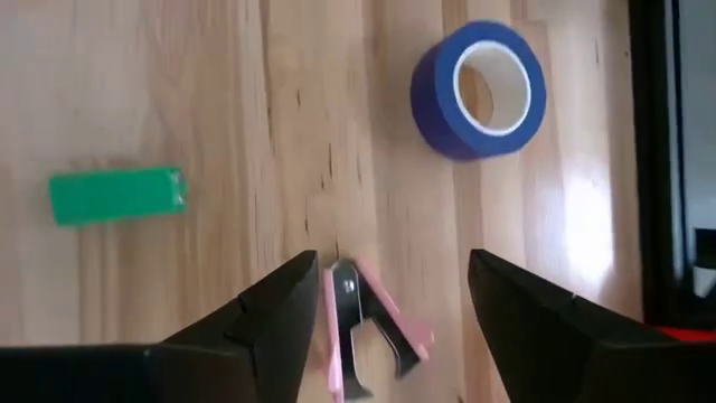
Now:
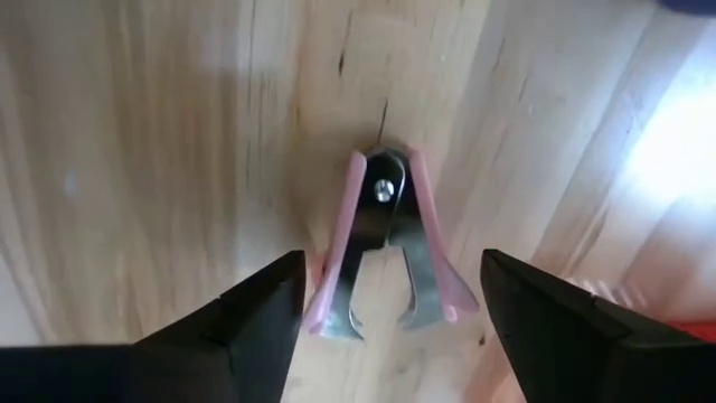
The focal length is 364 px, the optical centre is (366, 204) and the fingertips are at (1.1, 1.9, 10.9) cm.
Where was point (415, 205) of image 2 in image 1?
[370, 289]
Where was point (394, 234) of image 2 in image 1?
[364, 311]
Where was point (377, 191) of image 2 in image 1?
[344, 288]
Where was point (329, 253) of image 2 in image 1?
[329, 340]
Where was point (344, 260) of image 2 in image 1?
[340, 339]
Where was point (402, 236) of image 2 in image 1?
[370, 312]
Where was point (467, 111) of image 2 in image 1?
[381, 231]
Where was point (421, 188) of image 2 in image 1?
[369, 278]
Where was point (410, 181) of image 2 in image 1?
[361, 276]
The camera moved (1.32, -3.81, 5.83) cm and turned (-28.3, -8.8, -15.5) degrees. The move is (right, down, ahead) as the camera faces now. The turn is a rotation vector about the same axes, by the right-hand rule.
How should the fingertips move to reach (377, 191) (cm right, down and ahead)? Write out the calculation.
Same point in image 1: (344, 288)
Lens distortion: small
With the camera's turn undone = (344, 288) rotated by (28.3, 8.8, 15.5) degrees = (404, 105)
Disparity in y = 105 − 191 = -86 px
Pixels from centre = 105 − 204 = -99 px
Depth = (focal length × move down − pixels from centre × move ahead) ÷ disparity = (364 × (-3.81) − (-99) × 5.83) ÷ (-86) = (-1386.84 − (-577.17)) ÷ (-86) = -809.67 ÷ (-86) = 9.4 cm
Right of the camera = (x − centre x) × depth ÷ focal length = (377 − 366) × 9.4 ÷ 364 = 0.3 cm
Down from the camera = (y − centre y) × depth ÷ focal length = (191 − 204) × 9.4 ÷ 364 = -0.3 cm
Offset = (right, down, depth) − fingertips = (0.3, -0.3, 9.4) − (1.1, 1.9, 10.9) = (-0.8, -2.2, -1.5) cm
Between the fingers? no
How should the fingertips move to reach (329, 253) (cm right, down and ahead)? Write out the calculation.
Same point in image 1: (329, 340)
Lens distortion: small
With the camera's turn undone = (329, 340) rotated by (28.3, 8.8, 15.5) degrees = (377, 149)
Disparity in y = 149 − 253 = -104 px
Pixels from centre = 149 − 204 = -55 px
Depth = (focal length × move down − pixels from centre × move ahead) ÷ disparity = (364 × (-3.81) − (-55) × 5.83) ÷ (-104) = (-1386.84 − (-320.65)) ÷ (-104) = -1066.19 ÷ (-104) = 10.3 cm
Right of the camera = (x − centre x) × depth ÷ focal length = (329 − 366) × 10.3 ÷ 364 = -1.0 cm
Down from the camera = (y − centre y) × depth ÷ focal length = (253 − 204) × 10.3 ÷ 364 = 1.4 cm
Offset = (right, down, depth) − fingertips = (-1.0, 1.4, 10.3) − (1.1, 1.9, 10.9) = (-2.1, -0.5, -0.6) cm
Between the fingers? maybe
